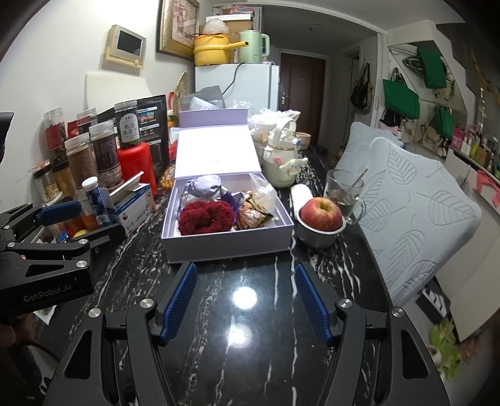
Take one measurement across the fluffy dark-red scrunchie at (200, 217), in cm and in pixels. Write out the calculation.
Physical span ~ 9.7 cm
Endpoints: (179, 219), (233, 214)
Apparent span = sqrt((233 - 179)**2 + (219 - 214)**2) = 54 px
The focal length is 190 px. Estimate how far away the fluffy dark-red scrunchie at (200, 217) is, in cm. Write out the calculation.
Distance = focal length * physical span / apparent span = 190 * 9.7 / 54 = 34.1 cm
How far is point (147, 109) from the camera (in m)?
0.44
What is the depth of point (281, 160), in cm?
48.0
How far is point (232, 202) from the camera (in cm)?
39.8
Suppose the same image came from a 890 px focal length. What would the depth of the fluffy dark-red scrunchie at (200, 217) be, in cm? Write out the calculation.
Distance = focal length * physical span / apparent span = 890 * 9.7 / 54 = 159.9 cm
